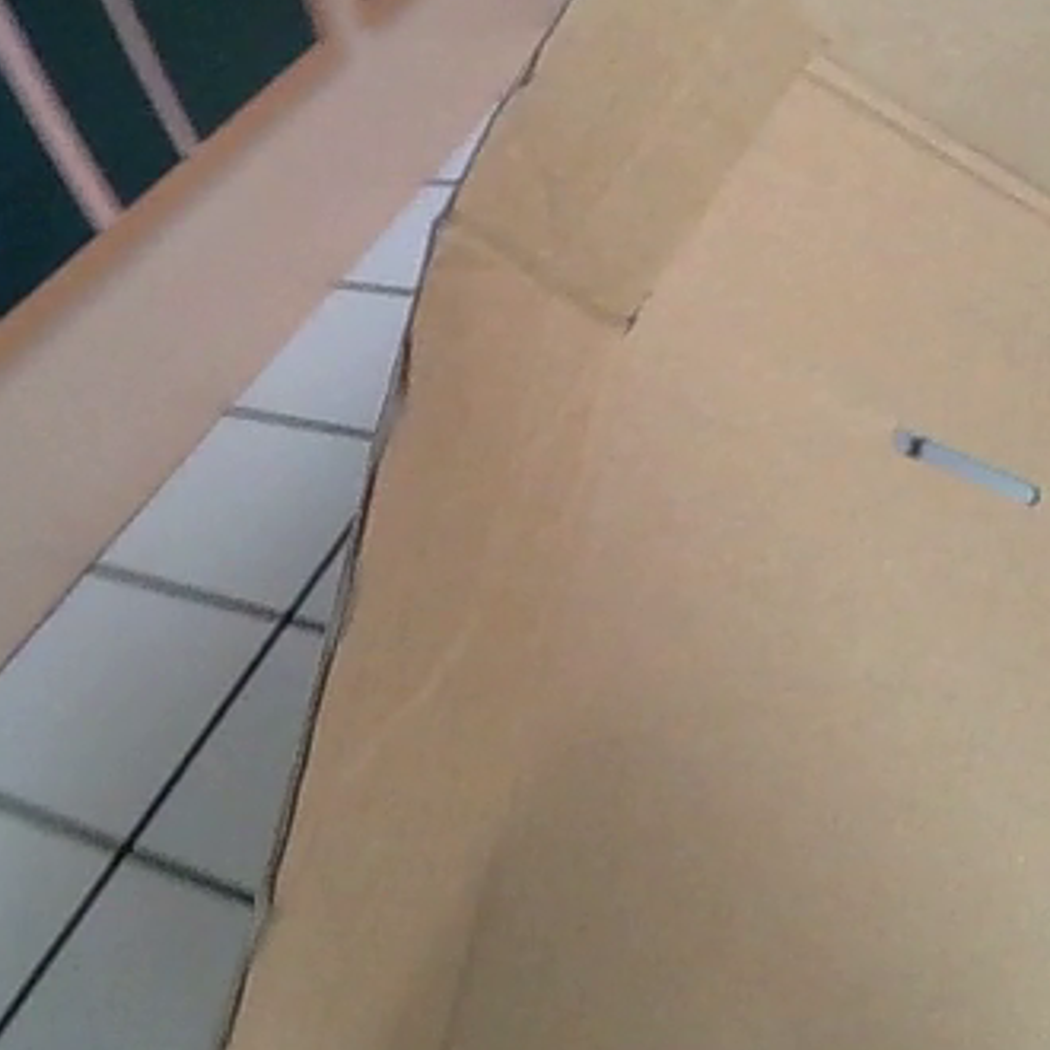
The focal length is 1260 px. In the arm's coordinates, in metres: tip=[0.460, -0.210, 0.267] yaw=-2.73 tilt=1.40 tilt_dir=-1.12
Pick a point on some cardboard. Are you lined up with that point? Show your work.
Cardboard: pixel (739, 777)
Spot straight below the gripper: below the picture
Offset right in the picture ≈ 0.015 m
Offset up in the picture ≈ 0.065 m
Picture right, in the arm's axes = (cos(yaw), sin(yaw)) = (cos(-2.73), sin(-2.73)) = (-0.916, -0.400)
Picture up, in the arm's axes = (-sin(yaw), cos(yaw)) = (0.400, -0.916)
Move = offset right × picture right + offset up × picture up = 0.015 × (-0.916, -0.400) + 0.065 × (0.400, -0.916) = (0.012, -0.066) m
New position = tip + move = (0.460, -0.210) + (0.012, -0.066) = (0.472, -0.276) m
Distance to move = √(0.012² + (-0.066)²) = 0.067 m
Lined up (within 0.02 m)? 0.067 ≥ 0.02, so no
